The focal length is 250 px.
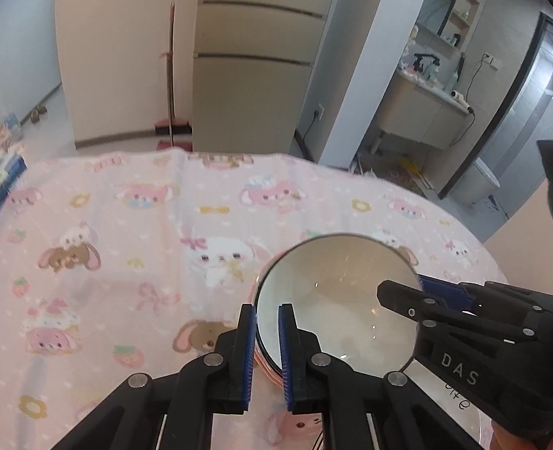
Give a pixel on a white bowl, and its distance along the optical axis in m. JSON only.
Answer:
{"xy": [337, 302], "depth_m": 0.182}

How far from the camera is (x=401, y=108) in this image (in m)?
1.25

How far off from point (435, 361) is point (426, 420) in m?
0.04

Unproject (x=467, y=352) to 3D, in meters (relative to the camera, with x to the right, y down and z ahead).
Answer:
(0.072, 0.045, 0.063)

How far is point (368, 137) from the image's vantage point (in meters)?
1.93

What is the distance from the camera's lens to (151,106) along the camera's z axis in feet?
4.24

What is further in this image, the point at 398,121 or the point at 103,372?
the point at 398,121

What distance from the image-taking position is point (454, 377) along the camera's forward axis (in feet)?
0.21

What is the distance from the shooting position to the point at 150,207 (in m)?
0.27

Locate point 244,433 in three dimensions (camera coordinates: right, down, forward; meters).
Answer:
(-0.025, 0.168, 0.148)

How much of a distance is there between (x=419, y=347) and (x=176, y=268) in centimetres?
21.7

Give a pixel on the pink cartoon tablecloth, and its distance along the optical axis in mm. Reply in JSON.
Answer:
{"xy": [104, 237], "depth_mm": 233}

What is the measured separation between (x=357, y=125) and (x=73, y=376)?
155.6cm

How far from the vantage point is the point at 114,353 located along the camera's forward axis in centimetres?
16.4

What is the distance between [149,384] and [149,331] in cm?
15.7

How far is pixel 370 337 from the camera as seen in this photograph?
6.37 inches

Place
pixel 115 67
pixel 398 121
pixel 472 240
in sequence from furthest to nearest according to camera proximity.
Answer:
1. pixel 398 121
2. pixel 115 67
3. pixel 472 240

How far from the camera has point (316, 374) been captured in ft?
0.23

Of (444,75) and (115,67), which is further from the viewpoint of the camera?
(444,75)

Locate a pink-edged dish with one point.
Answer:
(262,364)
